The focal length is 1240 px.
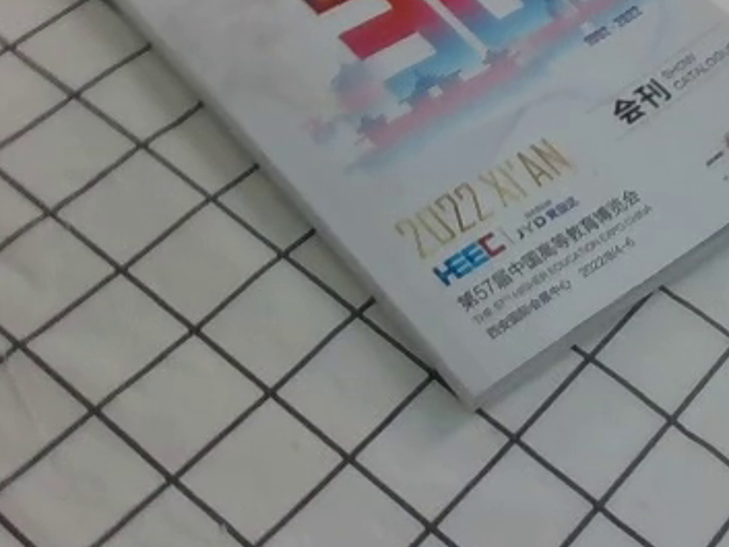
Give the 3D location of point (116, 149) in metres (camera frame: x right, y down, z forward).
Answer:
(-0.103, -0.052, 0.532)

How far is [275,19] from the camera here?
1.828ft

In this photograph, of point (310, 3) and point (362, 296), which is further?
point (310, 3)

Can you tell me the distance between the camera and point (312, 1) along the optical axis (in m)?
0.564

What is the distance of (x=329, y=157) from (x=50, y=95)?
0.126m

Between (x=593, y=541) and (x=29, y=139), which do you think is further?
(x=29, y=139)

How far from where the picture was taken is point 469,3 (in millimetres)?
566

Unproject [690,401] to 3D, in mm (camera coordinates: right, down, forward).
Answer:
(127, 50, 477)

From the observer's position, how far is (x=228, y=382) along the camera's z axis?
0.473 m

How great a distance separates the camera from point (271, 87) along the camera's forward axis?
1.760ft

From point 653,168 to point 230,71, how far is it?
0.185 meters

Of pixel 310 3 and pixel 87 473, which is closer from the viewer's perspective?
pixel 87 473

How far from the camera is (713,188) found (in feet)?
1.675

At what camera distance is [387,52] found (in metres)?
0.548

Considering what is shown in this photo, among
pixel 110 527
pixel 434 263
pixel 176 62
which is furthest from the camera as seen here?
pixel 176 62

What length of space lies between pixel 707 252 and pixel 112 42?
275 mm

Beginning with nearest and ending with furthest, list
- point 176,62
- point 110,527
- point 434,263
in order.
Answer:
1. point 110,527
2. point 434,263
3. point 176,62

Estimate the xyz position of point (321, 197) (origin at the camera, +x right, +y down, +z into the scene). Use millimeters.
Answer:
(-17, -31, 505)

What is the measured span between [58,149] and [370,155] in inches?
5.09

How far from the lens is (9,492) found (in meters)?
0.447

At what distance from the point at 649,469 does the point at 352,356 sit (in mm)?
121

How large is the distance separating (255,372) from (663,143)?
0.650ft

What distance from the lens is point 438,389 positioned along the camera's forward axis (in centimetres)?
47.4
